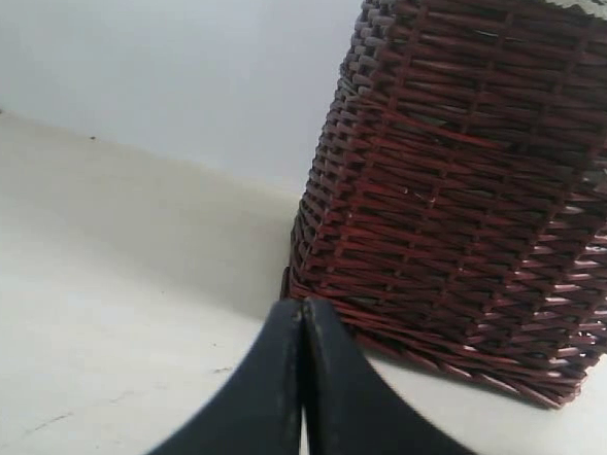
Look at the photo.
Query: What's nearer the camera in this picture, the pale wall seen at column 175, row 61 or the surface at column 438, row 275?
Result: the surface at column 438, row 275
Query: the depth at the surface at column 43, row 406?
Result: 31.8 centimetres
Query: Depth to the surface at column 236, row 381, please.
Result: 8.3 centimetres
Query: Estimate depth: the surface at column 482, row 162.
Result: 35.6 centimetres
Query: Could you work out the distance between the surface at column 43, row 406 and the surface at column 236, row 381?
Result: 29.1 centimetres
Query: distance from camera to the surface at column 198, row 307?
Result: 43.8 centimetres
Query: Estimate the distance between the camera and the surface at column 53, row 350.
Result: 35.6 centimetres
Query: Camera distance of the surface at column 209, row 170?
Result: 68.7 centimetres
